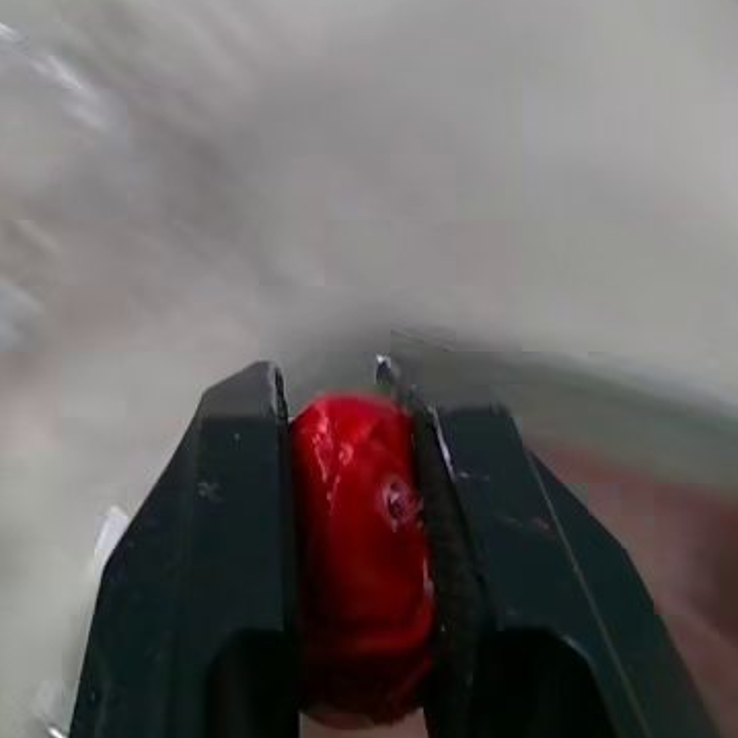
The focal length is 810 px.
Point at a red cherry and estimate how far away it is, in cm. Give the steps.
Position in the image: (366, 586)
Opposite edges: (356, 398), (372, 722)
Span in the image = sqrt((372 - 356)**2 + (722 - 398)**2) = 324 px
Real span ~ 2.9 cm
Distance = focal length * real span / span in the image = 810 * 2.9 / 324 = 7.2 cm
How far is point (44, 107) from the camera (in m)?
0.305
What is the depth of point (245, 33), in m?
0.308
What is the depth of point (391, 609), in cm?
6.7
